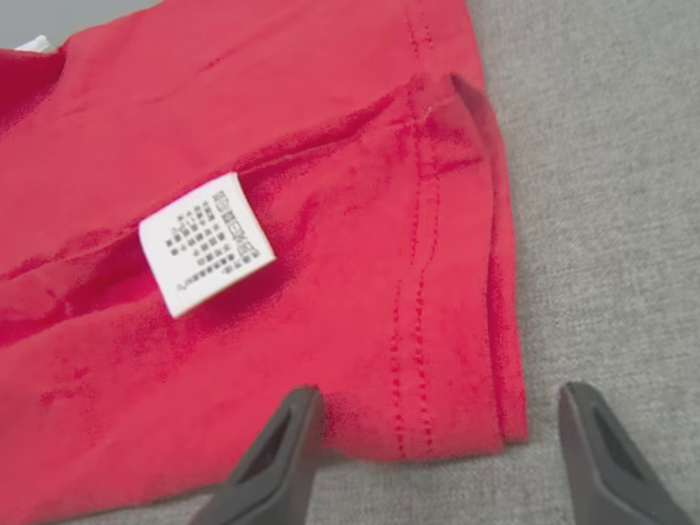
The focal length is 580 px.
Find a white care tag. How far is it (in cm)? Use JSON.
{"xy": [206, 243], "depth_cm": 12.5}
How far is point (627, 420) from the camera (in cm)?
10.2
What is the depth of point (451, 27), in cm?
16.1
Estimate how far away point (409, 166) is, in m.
0.139
